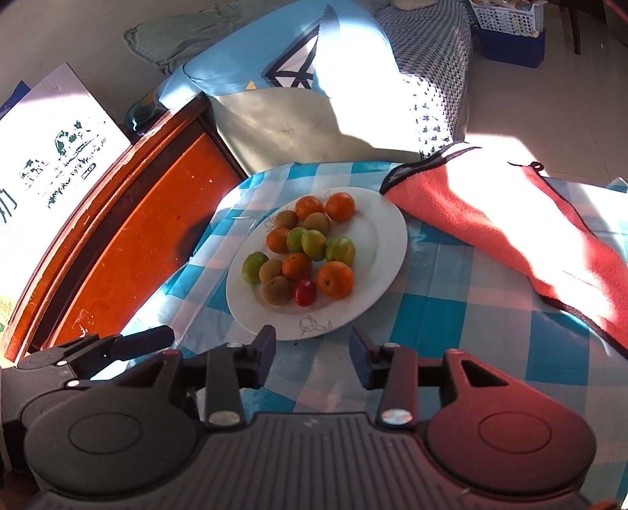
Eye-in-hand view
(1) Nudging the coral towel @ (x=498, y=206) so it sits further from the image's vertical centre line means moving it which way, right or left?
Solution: Right.
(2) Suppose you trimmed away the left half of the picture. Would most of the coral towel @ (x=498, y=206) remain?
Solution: Yes.
